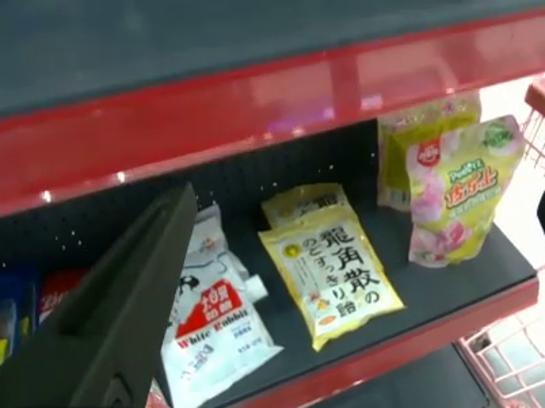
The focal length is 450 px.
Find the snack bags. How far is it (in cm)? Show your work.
Pixel: (331, 281)
Endpoints: (289, 291), (372, 250)
Span in pixels = sqrt((372 - 289)**2 + (291 - 250)**2) = 93 px
Physical span ~ 13.1 cm
Distance from the camera = focal length * physical span / span in pixels = 450 * 13.1 / 93 = 63.4 cm
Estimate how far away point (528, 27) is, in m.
0.265
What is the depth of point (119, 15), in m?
0.257
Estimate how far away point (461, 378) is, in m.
0.935
